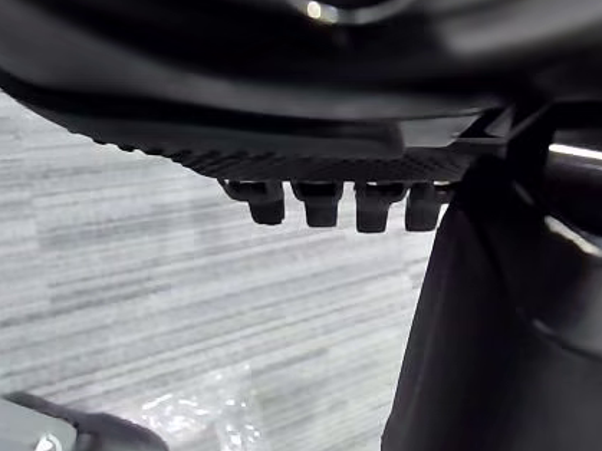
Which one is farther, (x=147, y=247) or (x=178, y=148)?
(x=147, y=247)

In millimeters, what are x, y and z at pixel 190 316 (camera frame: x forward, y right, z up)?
(581, -145, -123)

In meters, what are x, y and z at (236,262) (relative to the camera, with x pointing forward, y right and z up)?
(0.614, -0.090, -0.054)

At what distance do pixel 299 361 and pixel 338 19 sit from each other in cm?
59.8

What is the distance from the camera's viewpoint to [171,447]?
543mm

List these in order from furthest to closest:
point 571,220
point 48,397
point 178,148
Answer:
point 48,397
point 178,148
point 571,220

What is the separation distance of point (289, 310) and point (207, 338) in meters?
0.117

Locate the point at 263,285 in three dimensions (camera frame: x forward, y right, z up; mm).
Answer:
(617, -52, -87)

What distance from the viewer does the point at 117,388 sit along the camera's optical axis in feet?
1.772

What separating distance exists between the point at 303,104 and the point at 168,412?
0.575 meters

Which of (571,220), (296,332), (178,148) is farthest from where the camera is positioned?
(296,332)

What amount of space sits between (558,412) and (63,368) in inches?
23.62

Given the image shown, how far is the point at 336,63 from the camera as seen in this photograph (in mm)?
52

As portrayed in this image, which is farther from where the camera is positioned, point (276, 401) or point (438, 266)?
point (276, 401)

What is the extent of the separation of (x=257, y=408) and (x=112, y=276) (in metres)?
0.256

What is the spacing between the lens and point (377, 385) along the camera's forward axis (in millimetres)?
625

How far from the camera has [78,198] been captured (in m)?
0.587

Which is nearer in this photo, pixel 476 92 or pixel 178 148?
pixel 476 92

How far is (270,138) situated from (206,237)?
560 millimetres

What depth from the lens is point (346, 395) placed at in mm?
610

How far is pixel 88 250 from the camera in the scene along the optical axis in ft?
1.886

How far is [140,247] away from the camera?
23.15 inches

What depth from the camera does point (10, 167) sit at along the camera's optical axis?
0.581m
